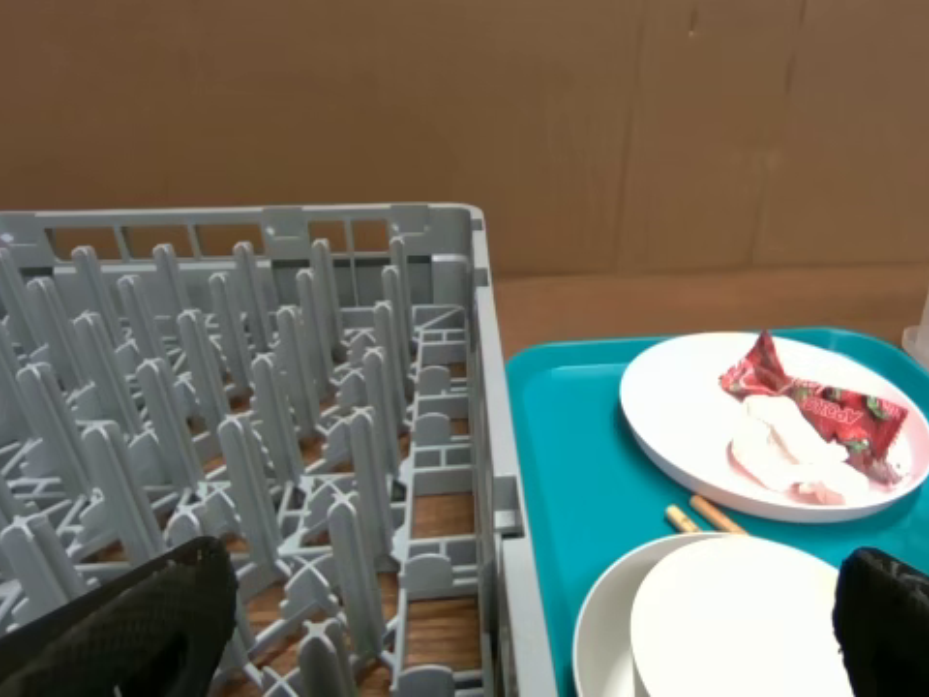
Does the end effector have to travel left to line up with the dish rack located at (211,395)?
yes

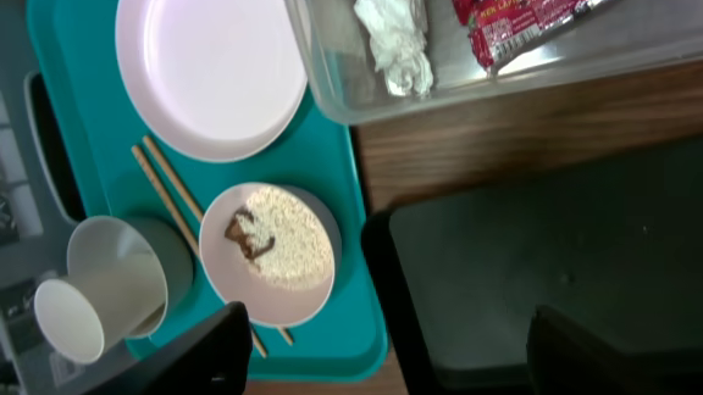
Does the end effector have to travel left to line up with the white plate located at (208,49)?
yes

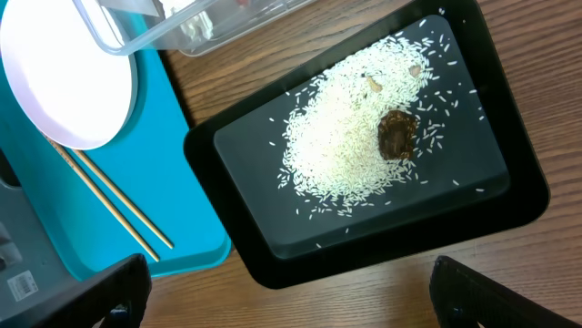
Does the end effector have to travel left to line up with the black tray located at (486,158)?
no

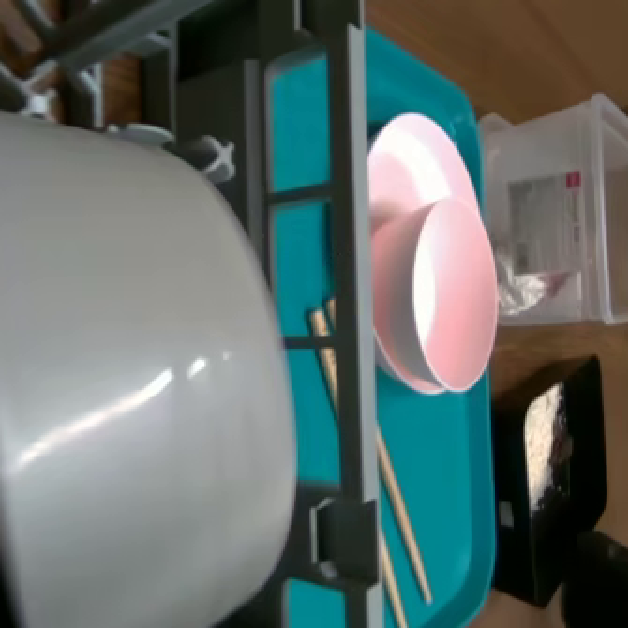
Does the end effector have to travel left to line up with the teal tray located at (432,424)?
no

